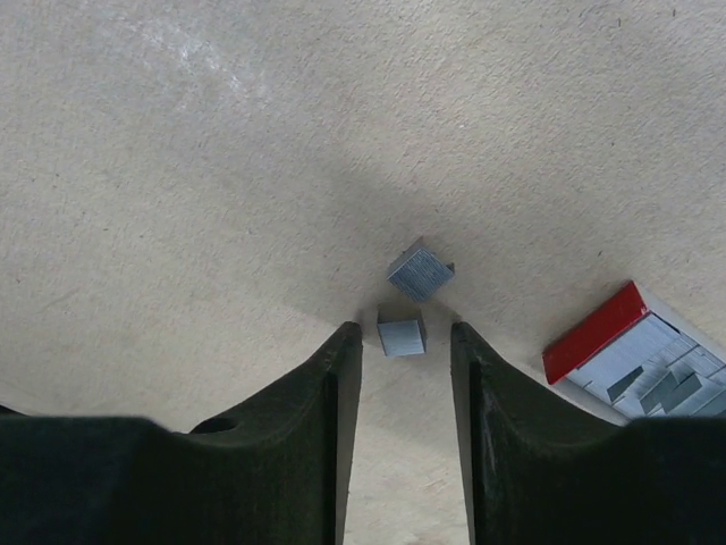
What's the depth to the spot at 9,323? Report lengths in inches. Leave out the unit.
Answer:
6.9
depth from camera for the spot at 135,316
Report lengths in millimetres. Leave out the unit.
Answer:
165
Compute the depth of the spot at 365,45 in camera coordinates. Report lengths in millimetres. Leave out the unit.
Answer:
110
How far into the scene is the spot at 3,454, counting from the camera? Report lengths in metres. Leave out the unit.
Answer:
0.035
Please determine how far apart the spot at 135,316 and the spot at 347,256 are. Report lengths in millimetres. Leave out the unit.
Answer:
75
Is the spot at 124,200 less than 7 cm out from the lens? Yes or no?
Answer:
No
